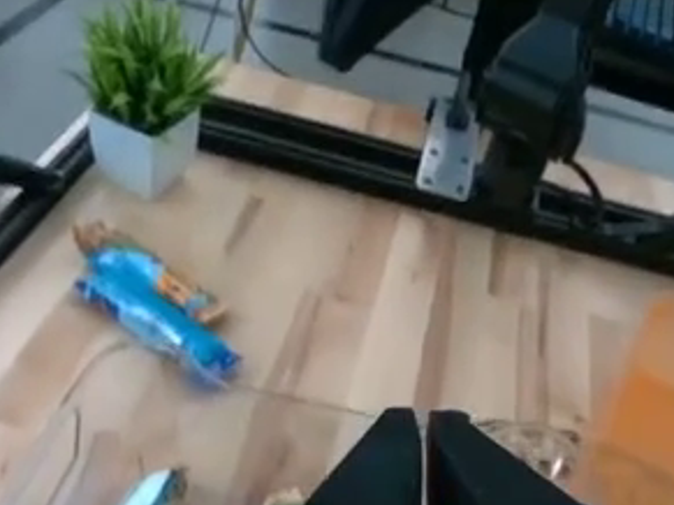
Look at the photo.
Q1. Can you tell me which is farther away, pixel (559, 8) or pixel (188, 404)?
A1. Pixel (559, 8)

Q2. From the camera's point of view, is pixel (52, 501) or pixel (12, 110) farther away?
A2. Pixel (12, 110)

Q3. how far is it pixel (52, 501) to pixel (357, 304)
(in centimeters)
A3. 26.5 centimeters

Q4. Work out how far pixel (26, 276) is from the camera's viewpoint. (in centimeters)
A4. 54.9 centimeters

